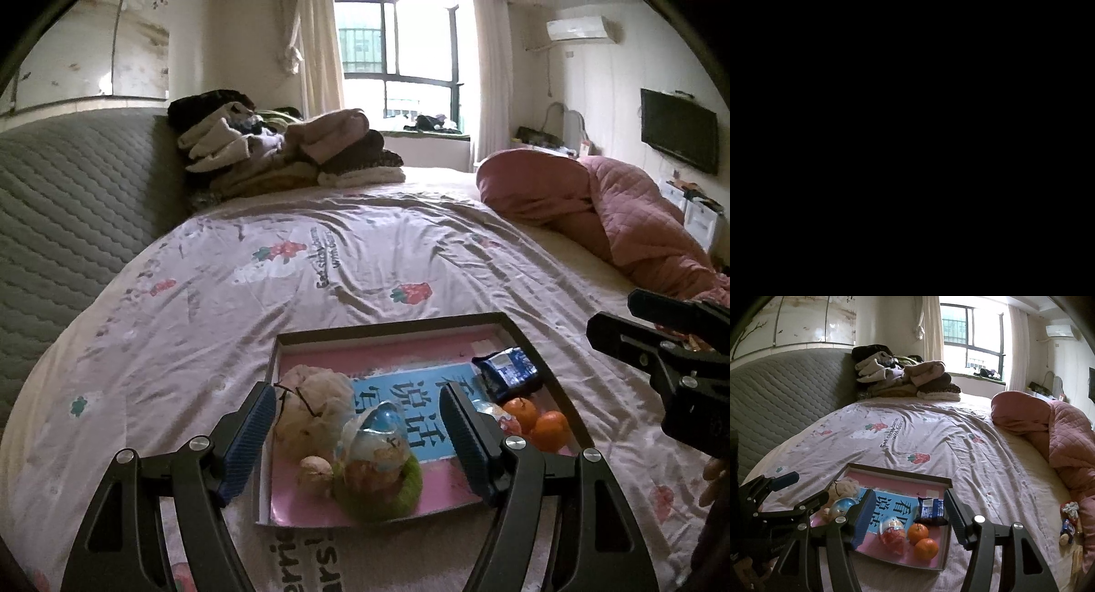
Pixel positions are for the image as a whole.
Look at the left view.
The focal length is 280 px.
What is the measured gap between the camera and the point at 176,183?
92.7 centimetres

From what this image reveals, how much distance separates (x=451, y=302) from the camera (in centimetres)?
42.3

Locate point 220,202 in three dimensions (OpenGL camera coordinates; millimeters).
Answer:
(-611, 479, -1053)

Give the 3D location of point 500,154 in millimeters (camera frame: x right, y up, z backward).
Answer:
(445, 503, -712)

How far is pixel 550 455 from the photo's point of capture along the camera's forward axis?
0.218 ft

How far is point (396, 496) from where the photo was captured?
0.594ft

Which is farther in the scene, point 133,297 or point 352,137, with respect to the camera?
point 352,137

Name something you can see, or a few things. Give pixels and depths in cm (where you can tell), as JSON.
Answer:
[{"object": "pink quilt", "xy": [616, 214]}, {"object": "bed", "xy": [366, 273], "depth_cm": 49.2}, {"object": "shallow tray", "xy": [486, 340], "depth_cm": 34.5}]

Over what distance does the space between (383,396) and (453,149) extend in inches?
117.57

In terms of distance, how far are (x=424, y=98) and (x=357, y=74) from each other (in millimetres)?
868

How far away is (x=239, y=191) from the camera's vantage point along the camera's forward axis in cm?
107.2

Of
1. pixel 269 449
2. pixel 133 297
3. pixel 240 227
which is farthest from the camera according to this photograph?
pixel 240 227

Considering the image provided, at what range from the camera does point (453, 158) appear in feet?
8.348

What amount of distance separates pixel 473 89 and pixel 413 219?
274.2 cm

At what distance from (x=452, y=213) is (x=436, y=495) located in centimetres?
70.8

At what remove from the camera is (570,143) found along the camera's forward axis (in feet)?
6.781

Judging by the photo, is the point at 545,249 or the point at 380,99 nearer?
the point at 545,249

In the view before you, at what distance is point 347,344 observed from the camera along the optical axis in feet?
1.130
